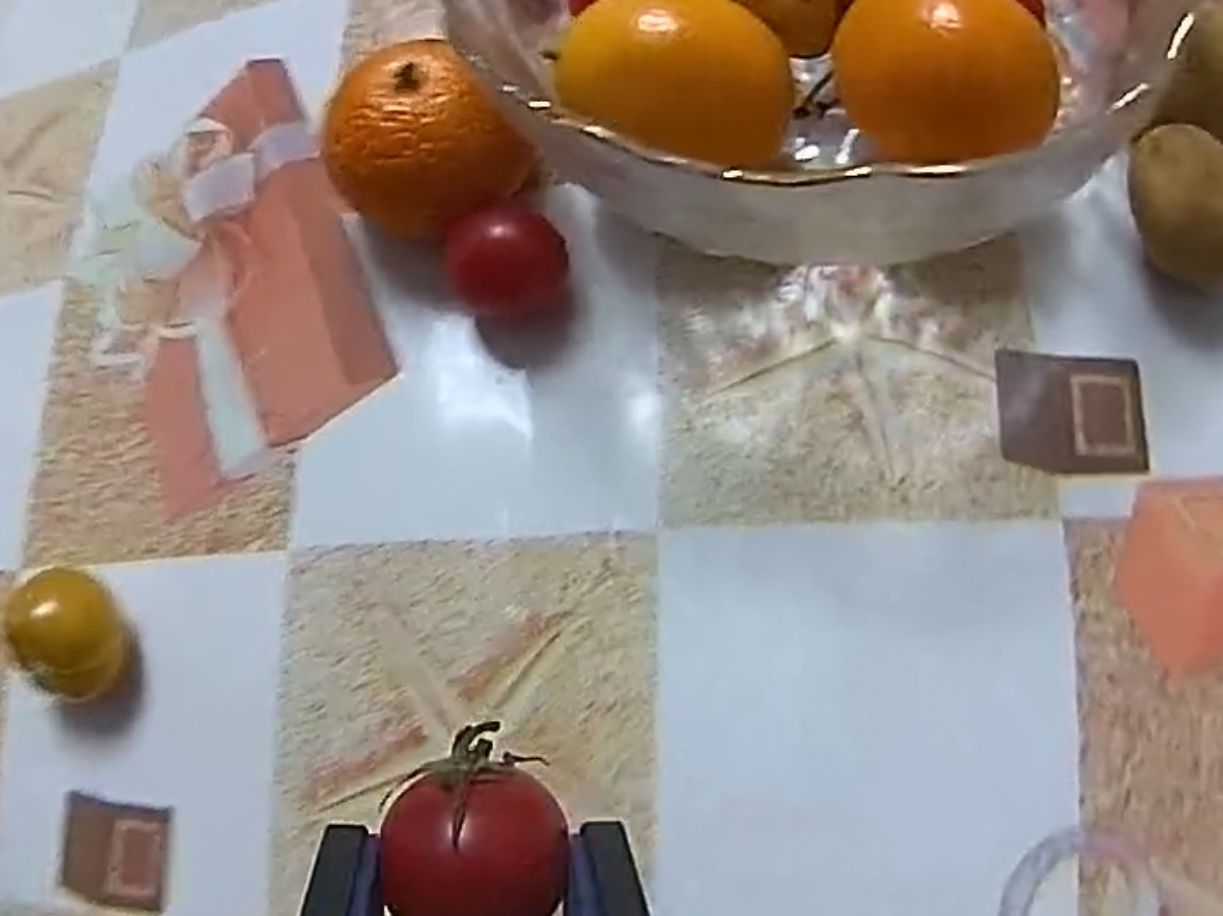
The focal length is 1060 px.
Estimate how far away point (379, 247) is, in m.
0.189
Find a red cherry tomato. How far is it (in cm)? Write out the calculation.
Location: (505, 259)
Opposite edges: (445, 285), (569, 251)
Apparent span = √((569 − 445)² + (285 − 251)²) = 129 px
Physical span ≈ 2.1 cm
Depth = focal length × physical span ÷ apparent span = 1060 × 2.1 ÷ 129 = 17.3 cm
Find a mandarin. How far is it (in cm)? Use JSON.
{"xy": [421, 138], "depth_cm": 16.1}
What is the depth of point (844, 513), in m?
0.152
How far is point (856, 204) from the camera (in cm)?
11.7
